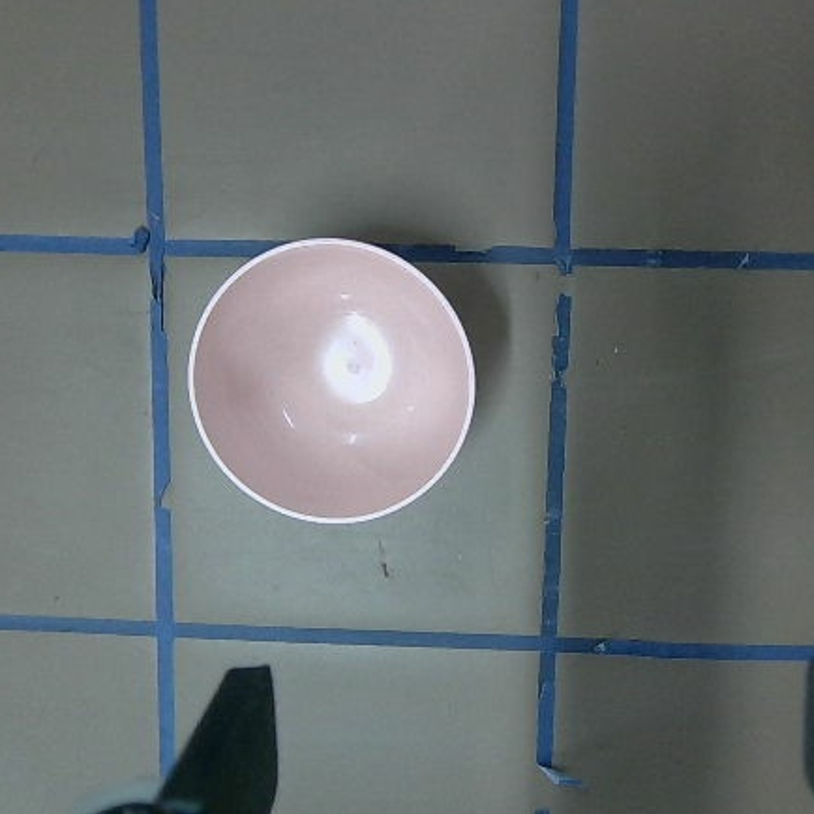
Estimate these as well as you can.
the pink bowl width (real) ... 153mm.
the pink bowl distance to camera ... 515mm.
